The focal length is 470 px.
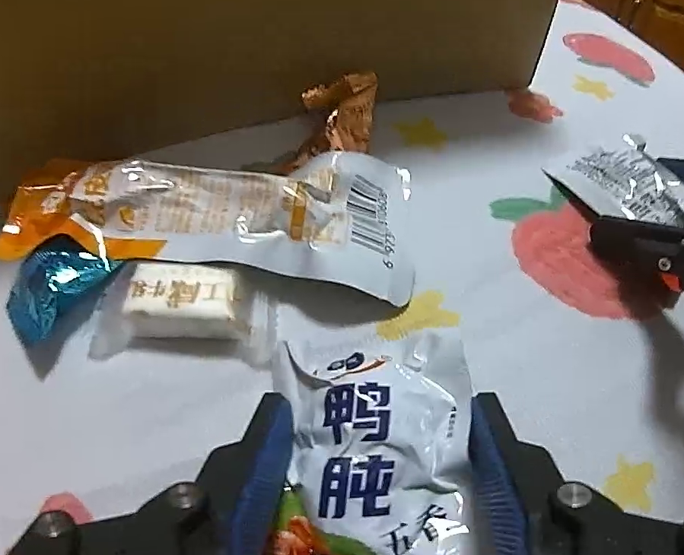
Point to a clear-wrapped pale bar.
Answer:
(182, 306)

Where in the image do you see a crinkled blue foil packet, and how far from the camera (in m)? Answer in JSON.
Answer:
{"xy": [49, 287], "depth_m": 0.136}

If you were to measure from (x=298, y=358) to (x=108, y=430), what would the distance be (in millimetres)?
67

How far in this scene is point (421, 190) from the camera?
0.619 feet

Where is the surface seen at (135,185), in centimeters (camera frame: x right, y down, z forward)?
(-7.5, -3.3, 15.6)

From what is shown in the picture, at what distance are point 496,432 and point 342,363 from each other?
4.4 cm

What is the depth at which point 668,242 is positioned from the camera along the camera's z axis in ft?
0.455

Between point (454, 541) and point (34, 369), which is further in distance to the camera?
point (34, 369)

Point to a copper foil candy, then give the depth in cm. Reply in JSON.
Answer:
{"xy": [342, 115], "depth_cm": 18.6}

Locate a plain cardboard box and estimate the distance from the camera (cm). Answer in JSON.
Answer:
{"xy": [243, 9], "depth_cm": 16.1}

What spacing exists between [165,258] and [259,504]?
0.092 metres

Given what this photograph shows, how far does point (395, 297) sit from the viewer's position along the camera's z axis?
150 mm

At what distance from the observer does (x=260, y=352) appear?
144 mm

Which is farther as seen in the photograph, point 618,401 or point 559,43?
point 559,43

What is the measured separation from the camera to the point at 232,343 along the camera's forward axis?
0.479 ft

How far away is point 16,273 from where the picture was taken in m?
0.162

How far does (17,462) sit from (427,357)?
136 mm

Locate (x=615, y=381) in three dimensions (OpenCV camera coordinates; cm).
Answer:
(9.2, 3.6, 13.7)

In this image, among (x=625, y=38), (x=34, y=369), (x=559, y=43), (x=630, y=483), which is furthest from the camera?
(x=625, y=38)

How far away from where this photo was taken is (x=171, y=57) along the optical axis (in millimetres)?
168

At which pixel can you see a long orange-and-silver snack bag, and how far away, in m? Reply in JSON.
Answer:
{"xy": [227, 222], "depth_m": 0.152}

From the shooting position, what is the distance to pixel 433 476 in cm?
10.1
